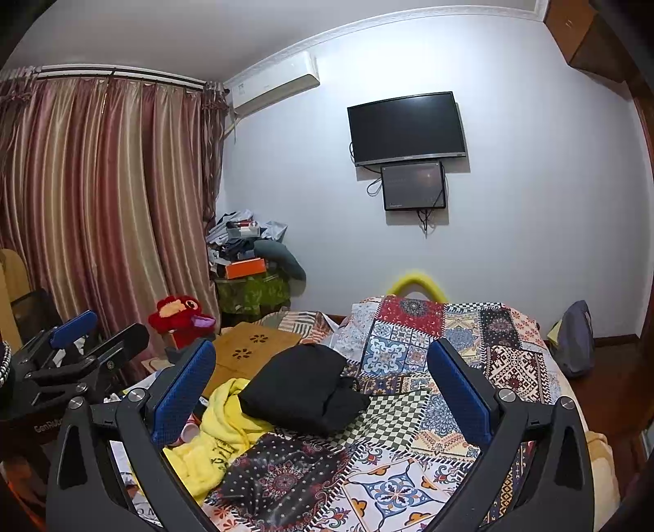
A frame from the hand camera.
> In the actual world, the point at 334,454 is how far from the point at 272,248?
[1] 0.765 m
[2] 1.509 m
[2] 1.509 m
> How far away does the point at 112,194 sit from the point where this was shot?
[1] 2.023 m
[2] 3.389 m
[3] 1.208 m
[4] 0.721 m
[3] 1.208 m
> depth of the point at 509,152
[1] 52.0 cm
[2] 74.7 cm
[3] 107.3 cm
[3] 107.3 cm
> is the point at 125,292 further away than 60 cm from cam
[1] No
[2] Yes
[2] Yes
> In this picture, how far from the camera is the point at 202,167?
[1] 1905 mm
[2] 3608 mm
[1] 1905 mm
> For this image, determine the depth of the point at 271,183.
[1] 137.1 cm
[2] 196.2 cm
[2] 196.2 cm
